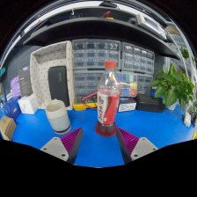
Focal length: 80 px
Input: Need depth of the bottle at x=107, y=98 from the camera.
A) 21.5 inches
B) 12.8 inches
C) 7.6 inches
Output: C
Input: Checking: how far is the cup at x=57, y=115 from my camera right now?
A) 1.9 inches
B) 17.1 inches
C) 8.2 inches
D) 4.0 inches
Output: C
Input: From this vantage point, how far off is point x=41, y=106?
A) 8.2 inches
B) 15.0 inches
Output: B
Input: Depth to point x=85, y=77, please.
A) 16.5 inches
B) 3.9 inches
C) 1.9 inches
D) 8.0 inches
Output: A
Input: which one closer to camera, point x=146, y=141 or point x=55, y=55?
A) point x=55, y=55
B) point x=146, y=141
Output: B
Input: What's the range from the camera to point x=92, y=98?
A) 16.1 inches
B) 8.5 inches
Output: A
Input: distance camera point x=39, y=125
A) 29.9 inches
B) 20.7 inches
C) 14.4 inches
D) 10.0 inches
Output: D
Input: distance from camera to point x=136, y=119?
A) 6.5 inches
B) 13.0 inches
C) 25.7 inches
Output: B
